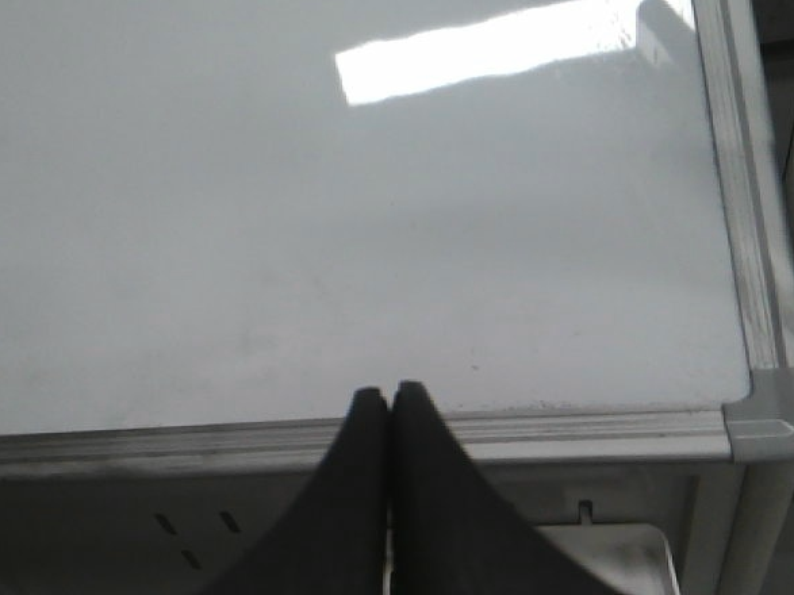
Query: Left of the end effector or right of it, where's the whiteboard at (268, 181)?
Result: left
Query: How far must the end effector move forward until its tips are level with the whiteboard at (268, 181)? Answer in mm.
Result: 174
